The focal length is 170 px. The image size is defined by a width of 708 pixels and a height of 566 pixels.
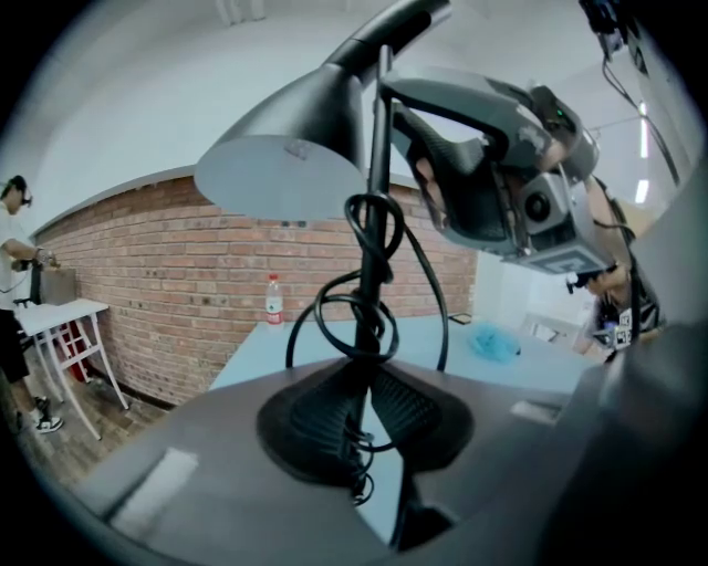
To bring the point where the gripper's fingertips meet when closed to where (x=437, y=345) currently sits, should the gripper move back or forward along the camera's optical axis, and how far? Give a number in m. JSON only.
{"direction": "forward", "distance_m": 0.451}

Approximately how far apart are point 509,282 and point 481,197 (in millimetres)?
1009

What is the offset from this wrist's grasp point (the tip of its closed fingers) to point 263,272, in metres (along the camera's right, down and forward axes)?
(-0.408, -0.089, 0.572)

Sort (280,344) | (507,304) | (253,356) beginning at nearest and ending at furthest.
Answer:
(253,356), (280,344), (507,304)

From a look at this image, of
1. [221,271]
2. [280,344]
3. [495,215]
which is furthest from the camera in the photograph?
[221,271]

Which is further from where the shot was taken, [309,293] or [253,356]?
[309,293]

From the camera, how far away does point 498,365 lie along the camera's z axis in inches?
15.70

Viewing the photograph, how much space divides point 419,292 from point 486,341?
424 mm

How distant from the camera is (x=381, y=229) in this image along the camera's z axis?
0.095 m

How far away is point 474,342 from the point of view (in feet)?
1.646

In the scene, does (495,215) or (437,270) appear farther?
(437,270)

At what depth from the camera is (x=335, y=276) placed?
0.753 metres

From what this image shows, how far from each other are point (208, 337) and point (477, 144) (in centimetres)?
107.8

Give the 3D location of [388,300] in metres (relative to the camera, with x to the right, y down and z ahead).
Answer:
(0.171, 0.099, 0.824)

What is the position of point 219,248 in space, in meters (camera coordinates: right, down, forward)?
(-0.599, -0.144, 0.616)

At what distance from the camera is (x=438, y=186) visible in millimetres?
95

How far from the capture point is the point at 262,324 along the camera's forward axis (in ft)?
2.196

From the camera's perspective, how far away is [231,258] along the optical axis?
2.090 ft

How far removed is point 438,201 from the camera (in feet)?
0.334

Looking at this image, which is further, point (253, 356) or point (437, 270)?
point (437, 270)

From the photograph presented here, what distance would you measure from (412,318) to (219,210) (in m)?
1.064

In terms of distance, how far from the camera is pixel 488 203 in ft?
0.297

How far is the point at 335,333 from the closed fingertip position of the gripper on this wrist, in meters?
0.582

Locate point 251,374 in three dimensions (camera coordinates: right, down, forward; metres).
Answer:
(-0.269, 0.245, 0.362)

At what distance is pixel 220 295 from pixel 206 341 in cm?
27.2

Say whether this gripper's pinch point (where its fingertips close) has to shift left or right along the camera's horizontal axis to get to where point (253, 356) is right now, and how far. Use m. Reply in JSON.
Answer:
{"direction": "left", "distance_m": 0.316}

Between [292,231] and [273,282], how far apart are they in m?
0.240
